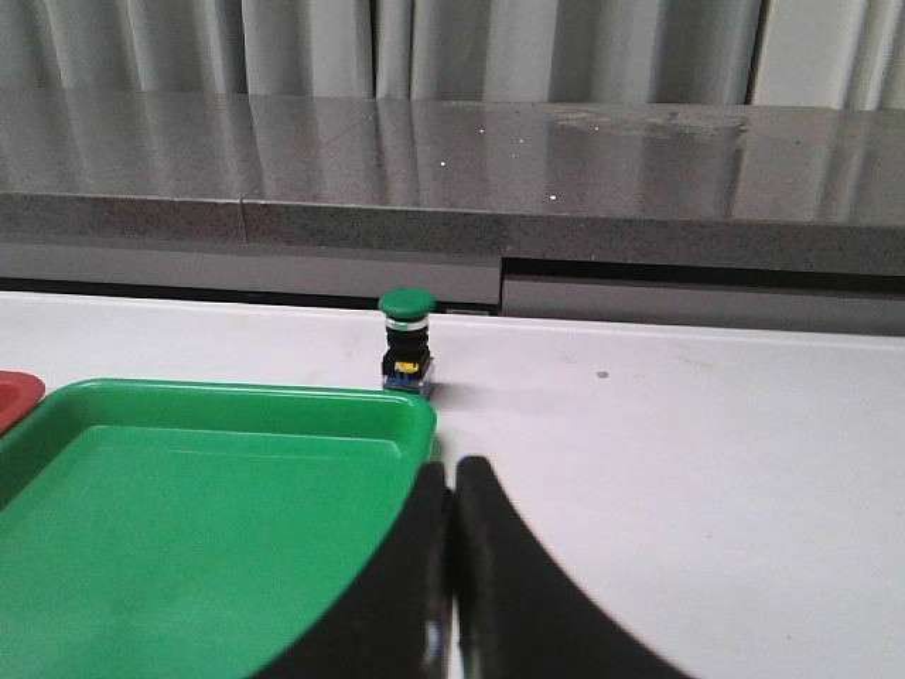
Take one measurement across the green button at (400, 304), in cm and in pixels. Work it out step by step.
Physical size ≈ 3.6 cm
Edges: (379, 304), (434, 304)
Size in the image = 434 - 379 = 55 px
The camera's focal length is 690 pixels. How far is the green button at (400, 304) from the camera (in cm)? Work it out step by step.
Distance from the camera = focal length * physical size / size in the image = 690 * 3.6 / 55 = 45.2 cm
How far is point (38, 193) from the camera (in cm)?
62.6
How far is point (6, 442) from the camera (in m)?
0.394
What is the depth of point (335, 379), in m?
0.512
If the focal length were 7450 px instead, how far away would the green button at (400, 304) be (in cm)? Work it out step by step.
Distance from the camera = focal length * physical size / size in the image = 7450 * 3.6 / 55 = 487.6 cm
